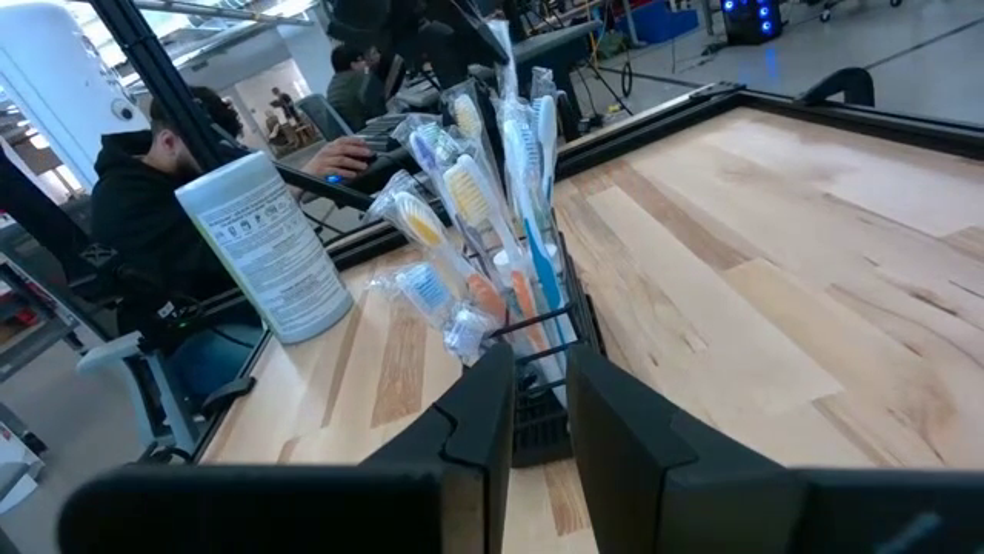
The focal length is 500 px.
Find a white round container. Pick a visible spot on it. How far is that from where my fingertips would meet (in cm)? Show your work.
Where the fingertips would meet: at (541, 365), depth ≈ 10.9 cm
White round container: at (237, 200), depth ≈ 53.2 cm
Forward = object depth - fingertip depth = 53.2 - 10.9 = 42.3 cm
Right of the fingertips ≈ -28.4 cm
Down from the fingertips ≈ -10.3 cm
Total distance = √(forward² + right² + down²) = √(42.3² + (-28.4)² + (-10.3)²) = 52.0 cm
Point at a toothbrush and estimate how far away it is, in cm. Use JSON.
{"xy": [418, 216], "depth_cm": 22.8}
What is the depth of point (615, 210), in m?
0.586
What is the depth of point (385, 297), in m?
0.622
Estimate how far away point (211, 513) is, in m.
0.035
